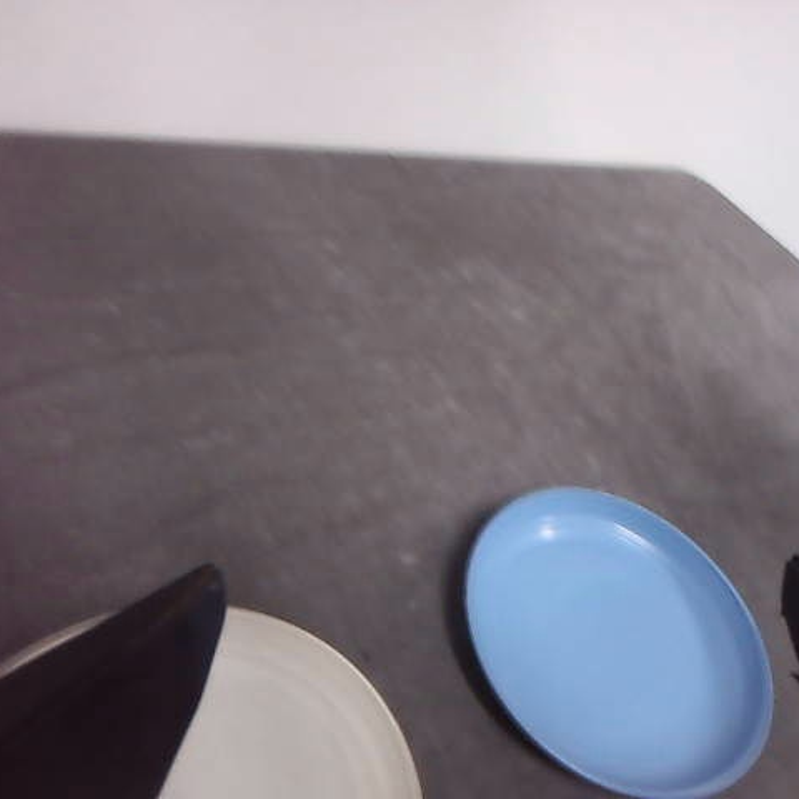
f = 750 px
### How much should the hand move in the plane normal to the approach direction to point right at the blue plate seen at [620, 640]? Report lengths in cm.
6.8 to the right, 23.1 down

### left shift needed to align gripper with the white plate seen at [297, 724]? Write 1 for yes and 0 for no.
1

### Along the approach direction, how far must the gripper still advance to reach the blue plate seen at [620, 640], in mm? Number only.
281

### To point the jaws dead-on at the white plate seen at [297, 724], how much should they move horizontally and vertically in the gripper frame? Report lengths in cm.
10.2 to the left, 20.4 down

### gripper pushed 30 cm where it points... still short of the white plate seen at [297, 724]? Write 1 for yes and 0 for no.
0

